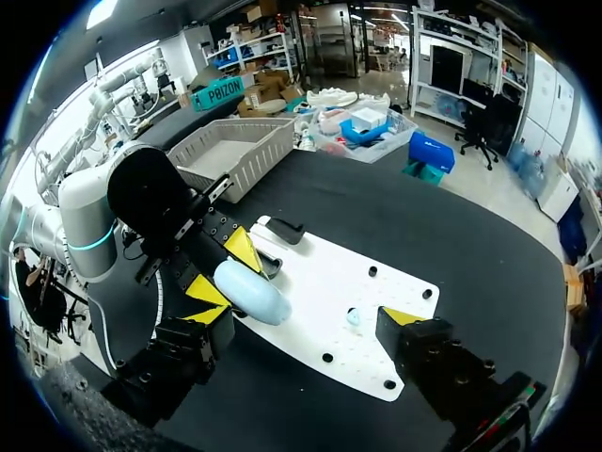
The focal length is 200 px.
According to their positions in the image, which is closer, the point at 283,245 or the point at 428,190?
the point at 283,245

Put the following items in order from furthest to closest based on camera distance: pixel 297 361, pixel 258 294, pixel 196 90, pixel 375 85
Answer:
pixel 375 85
pixel 196 90
pixel 297 361
pixel 258 294

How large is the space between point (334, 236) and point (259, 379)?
227 millimetres

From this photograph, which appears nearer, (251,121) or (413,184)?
(413,184)

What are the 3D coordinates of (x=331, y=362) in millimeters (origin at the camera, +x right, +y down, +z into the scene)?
(30, 142, 191)

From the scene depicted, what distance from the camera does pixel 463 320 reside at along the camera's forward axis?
0.19 meters

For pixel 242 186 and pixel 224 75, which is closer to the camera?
pixel 242 186

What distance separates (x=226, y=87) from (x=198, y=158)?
945mm

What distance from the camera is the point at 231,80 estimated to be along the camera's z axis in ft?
3.35

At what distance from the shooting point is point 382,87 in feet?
10.06

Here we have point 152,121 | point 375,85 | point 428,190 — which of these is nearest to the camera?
point 428,190

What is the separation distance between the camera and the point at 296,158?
439 millimetres

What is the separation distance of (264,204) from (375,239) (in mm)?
206

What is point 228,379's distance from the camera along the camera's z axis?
194mm

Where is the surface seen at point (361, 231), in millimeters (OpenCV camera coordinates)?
(87, -8, 297)

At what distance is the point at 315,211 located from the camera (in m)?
0.33

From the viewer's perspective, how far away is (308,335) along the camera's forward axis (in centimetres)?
21.4

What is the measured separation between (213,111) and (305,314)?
4.379ft

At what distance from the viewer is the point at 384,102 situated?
2.583 ft

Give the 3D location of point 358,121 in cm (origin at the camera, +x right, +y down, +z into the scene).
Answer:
(19.7, -42.0, 62.3)

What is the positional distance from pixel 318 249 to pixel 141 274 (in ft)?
0.73

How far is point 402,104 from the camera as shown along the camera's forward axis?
8.100ft

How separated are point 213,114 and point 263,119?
2.965 feet
